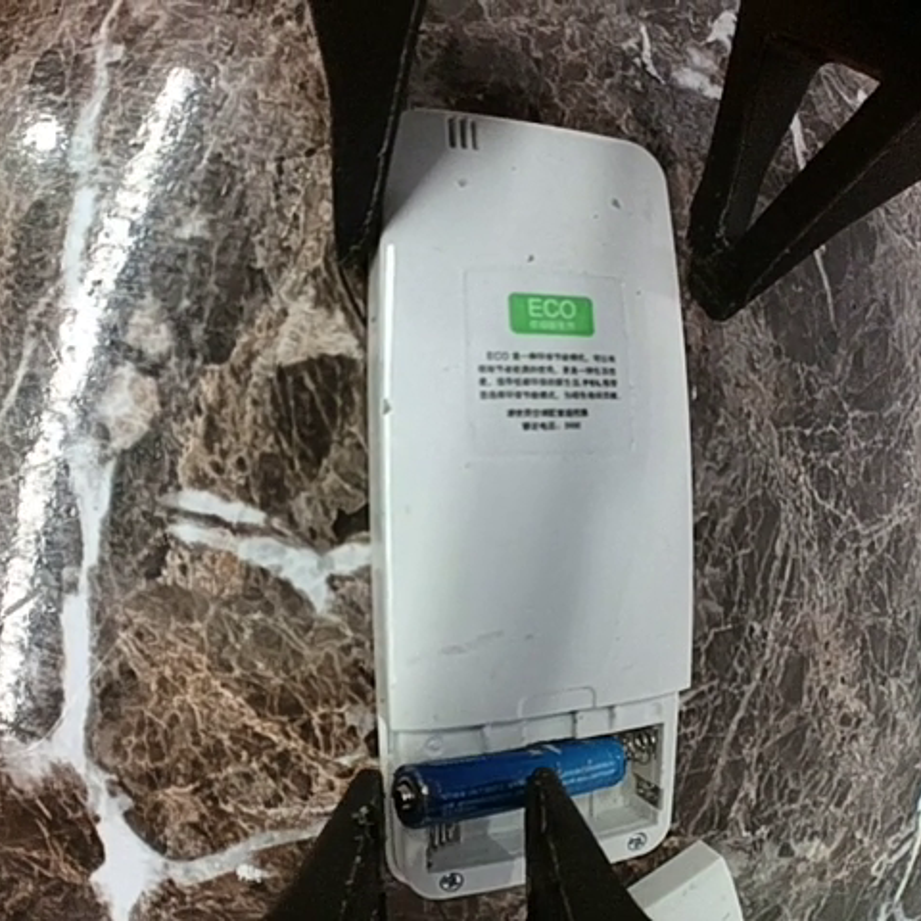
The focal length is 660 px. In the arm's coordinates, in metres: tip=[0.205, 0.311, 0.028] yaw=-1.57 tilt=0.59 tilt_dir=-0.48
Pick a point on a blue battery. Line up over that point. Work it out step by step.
Blue battery: at (451, 791)
Spot straight below the gripper: (454, 795)
Offset right in the picture ≈ -0.002 m
Offset up in the picture ≈ 0.003 m
Picture right, in the arm's axes = (cos(yaw), sin(yaw)) = (cos(-1.57), sin(-1.57)) = (0.001, -1.000)
Picture up, in the arm's axes = (-sin(yaw), cos(yaw)) = (1.000, 0.001)
Move = offset right * picture right + offset up * picture up = -0.002 * (0.001, -1.000) + 0.003 * (1.000, 0.001) = (0.003, 0.002) m
Goal = tip + move = (0.205, 0.311) + (0.003, 0.002) = (0.208, 0.313) m
Distance to move = sqrt(0.003^2 + 0.002^2) = 0.004 m
Lined up before the move (within 0.02 m)? 0.004 < 0.02, so yes
